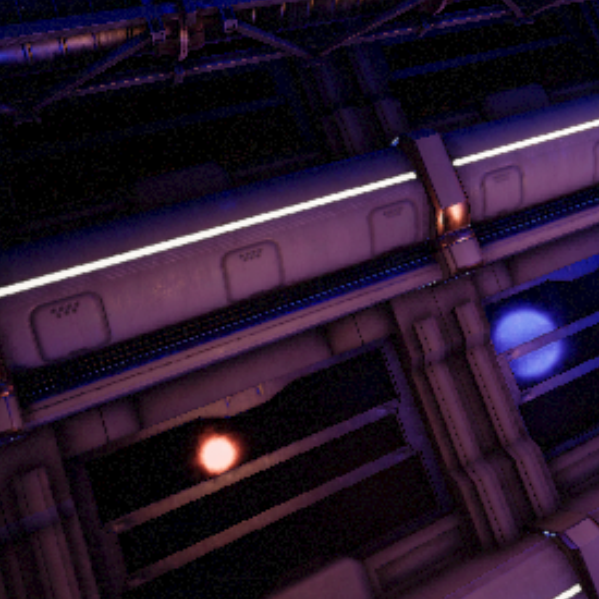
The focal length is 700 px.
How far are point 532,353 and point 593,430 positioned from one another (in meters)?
1.23

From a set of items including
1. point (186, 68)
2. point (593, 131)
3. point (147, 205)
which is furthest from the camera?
point (593, 131)

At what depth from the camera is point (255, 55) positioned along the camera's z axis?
6.07 m

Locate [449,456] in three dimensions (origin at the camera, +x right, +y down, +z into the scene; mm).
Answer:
(1808, 1786, 8444)

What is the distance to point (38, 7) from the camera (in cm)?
495

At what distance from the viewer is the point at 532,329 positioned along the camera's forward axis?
9372mm

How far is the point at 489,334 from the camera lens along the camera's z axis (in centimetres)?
875

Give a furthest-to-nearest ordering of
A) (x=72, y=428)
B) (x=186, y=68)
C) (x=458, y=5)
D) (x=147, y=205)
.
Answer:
1. (x=458, y=5)
2. (x=147, y=205)
3. (x=72, y=428)
4. (x=186, y=68)

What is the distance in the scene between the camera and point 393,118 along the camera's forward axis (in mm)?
8725

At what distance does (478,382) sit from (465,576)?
210cm

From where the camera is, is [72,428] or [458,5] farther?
[458,5]

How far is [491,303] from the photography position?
9291mm

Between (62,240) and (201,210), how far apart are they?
1366mm

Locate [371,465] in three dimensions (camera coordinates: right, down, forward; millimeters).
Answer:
(883, 1865, 8471)

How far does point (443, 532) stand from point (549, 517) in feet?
4.05

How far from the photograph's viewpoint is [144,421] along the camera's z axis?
790 cm

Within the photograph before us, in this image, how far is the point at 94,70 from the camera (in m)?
5.19

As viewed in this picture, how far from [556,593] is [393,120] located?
18.4 feet

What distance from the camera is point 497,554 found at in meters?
7.99

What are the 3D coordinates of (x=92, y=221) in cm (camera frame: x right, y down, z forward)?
(-229, -93, 802)

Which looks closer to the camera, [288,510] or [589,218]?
[288,510]

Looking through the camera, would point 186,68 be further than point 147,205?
No

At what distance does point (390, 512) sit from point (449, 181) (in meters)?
3.91
